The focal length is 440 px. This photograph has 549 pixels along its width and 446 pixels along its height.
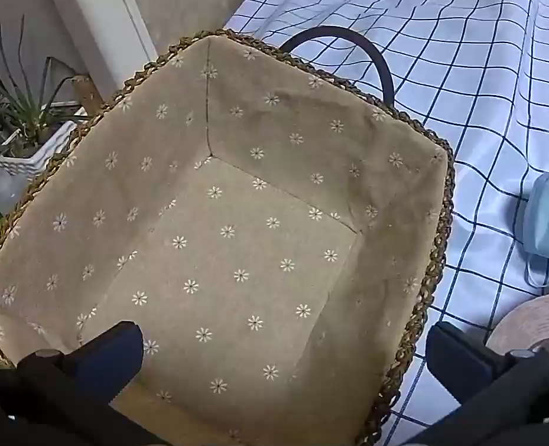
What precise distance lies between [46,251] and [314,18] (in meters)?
0.438

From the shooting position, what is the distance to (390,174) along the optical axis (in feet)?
0.898

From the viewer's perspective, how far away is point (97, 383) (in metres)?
0.102

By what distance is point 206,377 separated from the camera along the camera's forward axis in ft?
0.796

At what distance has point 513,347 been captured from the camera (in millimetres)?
216

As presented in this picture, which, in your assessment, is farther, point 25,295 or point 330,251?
point 330,251

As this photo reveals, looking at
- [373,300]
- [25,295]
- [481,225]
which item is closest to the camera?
[25,295]

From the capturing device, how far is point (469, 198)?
0.307m

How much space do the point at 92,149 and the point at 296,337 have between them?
0.527 ft

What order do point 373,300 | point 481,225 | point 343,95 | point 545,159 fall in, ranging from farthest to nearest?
1. point 545,159
2. point 481,225
3. point 343,95
4. point 373,300

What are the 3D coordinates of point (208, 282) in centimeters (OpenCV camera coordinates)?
(-4.1, 3.7, 27.0)

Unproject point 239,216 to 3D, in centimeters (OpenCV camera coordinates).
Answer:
(-2.3, -0.4, 29.8)

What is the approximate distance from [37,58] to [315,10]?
407 millimetres

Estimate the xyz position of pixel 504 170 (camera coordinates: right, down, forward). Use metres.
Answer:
(0.181, -0.042, 0.314)

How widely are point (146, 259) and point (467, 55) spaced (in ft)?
1.109

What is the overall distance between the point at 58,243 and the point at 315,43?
34.6cm

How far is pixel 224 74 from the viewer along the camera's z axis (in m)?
0.273

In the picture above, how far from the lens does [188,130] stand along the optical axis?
0.918 feet

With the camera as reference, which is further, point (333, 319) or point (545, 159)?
point (545, 159)

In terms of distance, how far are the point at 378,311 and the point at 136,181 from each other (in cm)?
15.3

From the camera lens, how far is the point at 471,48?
37.5 centimetres

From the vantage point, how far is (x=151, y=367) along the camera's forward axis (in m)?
0.239

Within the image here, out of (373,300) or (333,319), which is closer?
(373,300)
